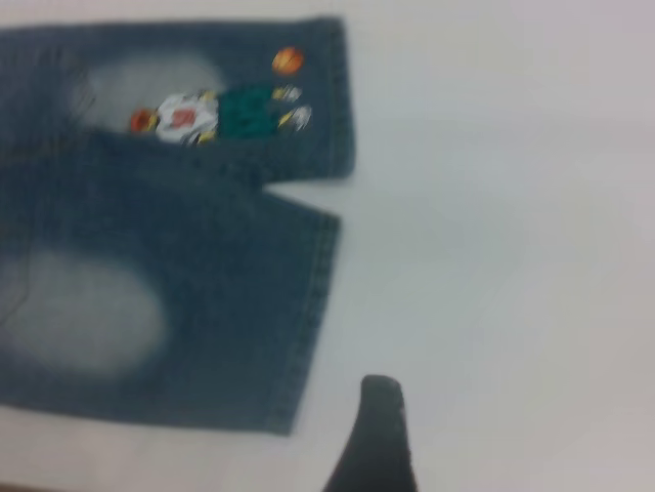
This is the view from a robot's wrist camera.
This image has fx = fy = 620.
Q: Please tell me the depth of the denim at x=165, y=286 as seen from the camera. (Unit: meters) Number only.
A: 0.530
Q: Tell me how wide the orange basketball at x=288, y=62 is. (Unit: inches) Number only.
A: 1.0
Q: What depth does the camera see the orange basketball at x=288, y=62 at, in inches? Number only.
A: 23.6
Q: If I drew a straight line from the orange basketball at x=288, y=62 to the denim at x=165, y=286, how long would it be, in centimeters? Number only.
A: 24.5
